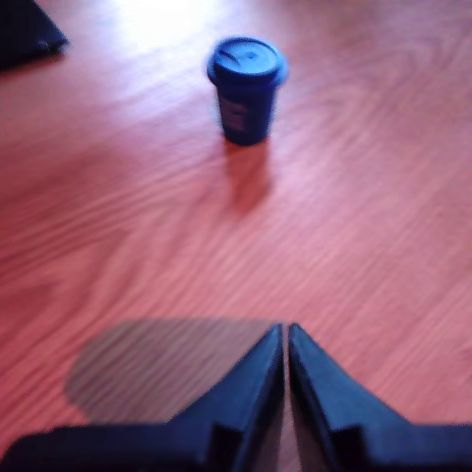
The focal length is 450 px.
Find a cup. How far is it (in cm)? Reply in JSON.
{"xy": [247, 69], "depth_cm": 18.9}
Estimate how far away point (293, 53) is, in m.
0.270
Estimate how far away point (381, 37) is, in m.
0.285
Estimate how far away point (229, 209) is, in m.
0.198
